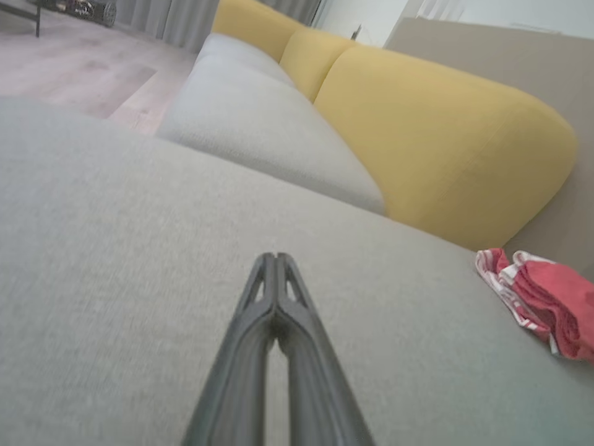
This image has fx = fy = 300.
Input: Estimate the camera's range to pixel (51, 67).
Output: 1.3m from the camera.
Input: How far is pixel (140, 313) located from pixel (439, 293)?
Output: The distance is about 0.3m.
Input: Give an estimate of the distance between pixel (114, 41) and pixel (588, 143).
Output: It comes to 2.8m.
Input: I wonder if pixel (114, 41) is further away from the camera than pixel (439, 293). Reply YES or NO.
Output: YES
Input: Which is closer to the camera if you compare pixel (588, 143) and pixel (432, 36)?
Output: Pixel (588, 143).
